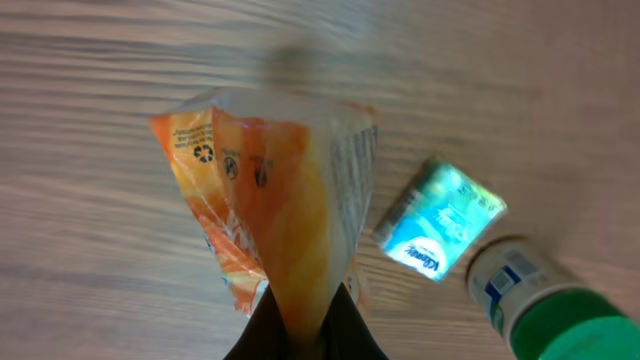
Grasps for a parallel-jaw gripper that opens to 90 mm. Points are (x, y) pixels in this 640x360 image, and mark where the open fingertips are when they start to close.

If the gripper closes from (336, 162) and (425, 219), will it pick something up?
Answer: No

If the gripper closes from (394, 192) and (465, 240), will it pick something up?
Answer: Yes

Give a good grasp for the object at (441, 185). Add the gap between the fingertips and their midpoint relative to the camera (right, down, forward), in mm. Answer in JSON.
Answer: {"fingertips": [[383, 255], [446, 151]], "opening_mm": 89, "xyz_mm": [69, 20, 233]}

